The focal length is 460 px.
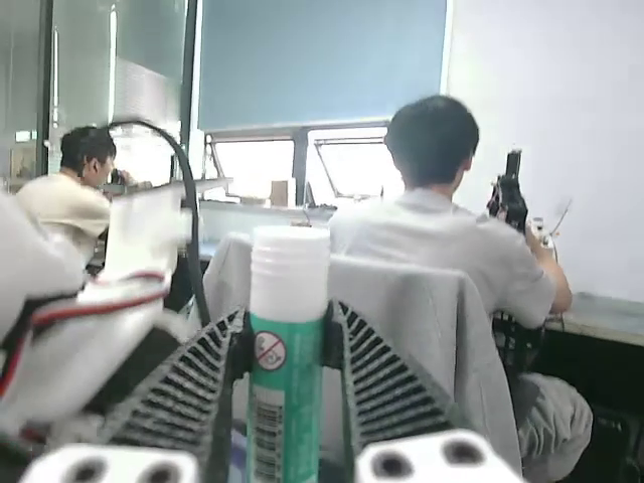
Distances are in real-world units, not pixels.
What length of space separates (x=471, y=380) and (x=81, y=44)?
10.441ft

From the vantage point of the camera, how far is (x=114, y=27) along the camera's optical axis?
9.858 ft

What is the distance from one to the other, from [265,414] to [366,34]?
2563 millimetres

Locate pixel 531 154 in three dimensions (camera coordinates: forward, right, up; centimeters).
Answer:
(190.5, 89.5, 33.7)

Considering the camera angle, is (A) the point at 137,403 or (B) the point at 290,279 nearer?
(A) the point at 137,403

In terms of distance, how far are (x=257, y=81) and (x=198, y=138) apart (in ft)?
2.127

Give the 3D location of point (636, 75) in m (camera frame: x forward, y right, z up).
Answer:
(1.658, 1.166, 0.581)

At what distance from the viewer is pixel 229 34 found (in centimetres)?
306.4

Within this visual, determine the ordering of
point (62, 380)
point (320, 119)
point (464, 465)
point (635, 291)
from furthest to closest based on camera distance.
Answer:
point (320, 119) > point (635, 291) > point (62, 380) > point (464, 465)

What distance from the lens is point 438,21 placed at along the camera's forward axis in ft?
7.148

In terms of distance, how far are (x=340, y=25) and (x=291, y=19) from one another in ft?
1.245

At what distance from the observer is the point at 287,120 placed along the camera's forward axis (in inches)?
110.22

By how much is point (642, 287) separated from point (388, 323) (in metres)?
1.452

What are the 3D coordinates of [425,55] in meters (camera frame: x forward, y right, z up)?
(2.233, 0.530, 0.876)

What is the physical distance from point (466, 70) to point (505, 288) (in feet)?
4.994

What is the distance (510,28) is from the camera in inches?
77.12

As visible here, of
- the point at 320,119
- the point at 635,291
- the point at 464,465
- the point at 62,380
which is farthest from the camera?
the point at 320,119

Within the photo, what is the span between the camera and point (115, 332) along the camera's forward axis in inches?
4.67

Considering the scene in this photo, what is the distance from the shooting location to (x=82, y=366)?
114mm

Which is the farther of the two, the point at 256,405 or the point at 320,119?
the point at 320,119

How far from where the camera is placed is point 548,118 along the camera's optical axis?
1862 mm

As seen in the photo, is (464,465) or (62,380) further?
(62,380)

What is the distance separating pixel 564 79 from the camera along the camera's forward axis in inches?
71.83
